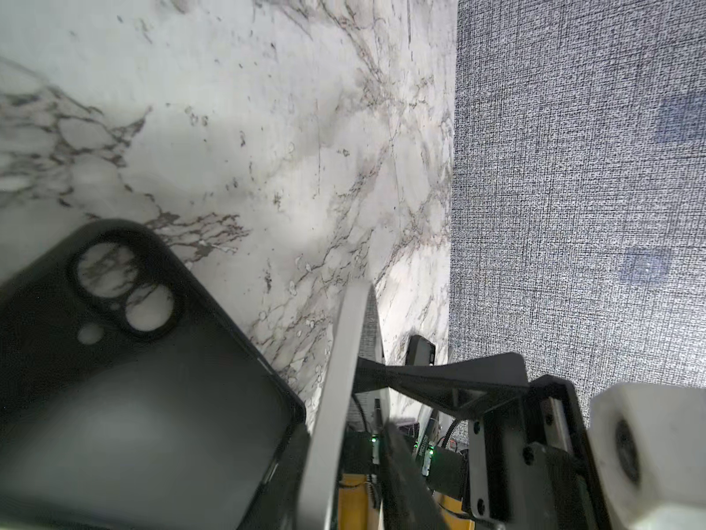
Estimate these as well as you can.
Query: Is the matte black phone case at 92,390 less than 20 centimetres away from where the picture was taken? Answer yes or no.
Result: Yes.
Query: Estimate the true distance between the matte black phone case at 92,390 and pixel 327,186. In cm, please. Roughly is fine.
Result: 16
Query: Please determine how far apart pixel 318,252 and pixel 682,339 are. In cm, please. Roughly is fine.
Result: 74
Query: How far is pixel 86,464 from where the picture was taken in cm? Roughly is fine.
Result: 9
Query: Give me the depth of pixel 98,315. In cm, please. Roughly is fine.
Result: 9
